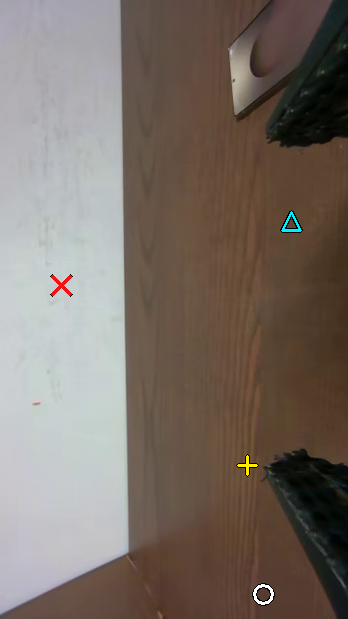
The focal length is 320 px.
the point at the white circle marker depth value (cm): 32.5
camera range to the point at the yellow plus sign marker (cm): 34.0
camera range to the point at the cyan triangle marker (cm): 28.2
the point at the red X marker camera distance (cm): 55.2
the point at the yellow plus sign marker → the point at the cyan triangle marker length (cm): 25.8
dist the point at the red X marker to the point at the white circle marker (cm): 50.0
